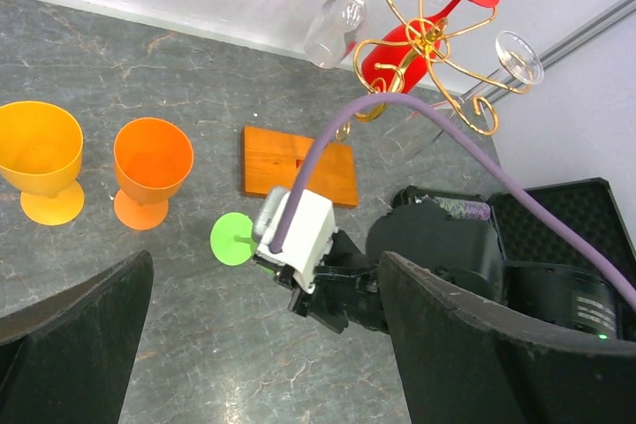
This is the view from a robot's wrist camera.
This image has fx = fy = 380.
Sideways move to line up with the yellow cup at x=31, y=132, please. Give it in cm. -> Maybe 25.2 cm to the left.
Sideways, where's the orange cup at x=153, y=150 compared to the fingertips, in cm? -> Looks like 13.9 cm to the left.
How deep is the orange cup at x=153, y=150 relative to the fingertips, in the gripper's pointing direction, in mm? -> 267 mm along the approach axis.
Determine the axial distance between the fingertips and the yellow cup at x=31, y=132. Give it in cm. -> Still 24.2 cm.
